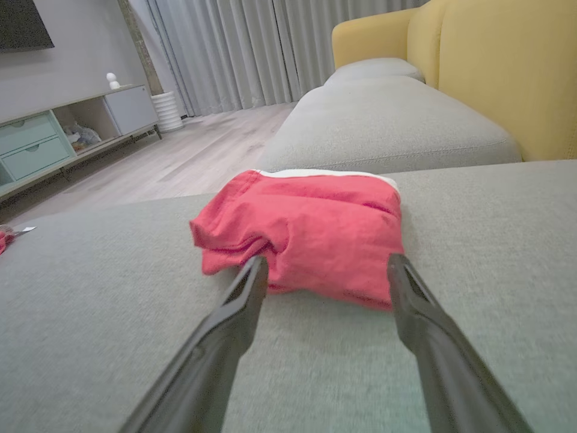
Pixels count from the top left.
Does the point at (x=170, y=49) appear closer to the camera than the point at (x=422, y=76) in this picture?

No.

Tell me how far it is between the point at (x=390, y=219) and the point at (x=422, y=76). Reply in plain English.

distance from the point at (x=390, y=219) to the point at (x=422, y=76) is roughly 173.4 cm

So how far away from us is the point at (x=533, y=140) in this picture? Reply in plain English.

By my estimate, the point at (x=533, y=140) is 52.7 cm from the camera.

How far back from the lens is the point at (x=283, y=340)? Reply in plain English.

Looking through the camera, the point at (x=283, y=340) is about 18.8 cm away.

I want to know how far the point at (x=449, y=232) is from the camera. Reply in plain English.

The distance between the lens and the point at (x=449, y=232) is 24.4 cm.

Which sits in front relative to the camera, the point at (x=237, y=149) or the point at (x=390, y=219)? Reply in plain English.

Between the point at (x=237, y=149) and the point at (x=390, y=219), the one closer to the camera is the point at (x=390, y=219).

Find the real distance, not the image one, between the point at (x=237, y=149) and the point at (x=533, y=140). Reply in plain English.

The direct distance between the point at (x=237, y=149) and the point at (x=533, y=140) works out to 189.3 cm.

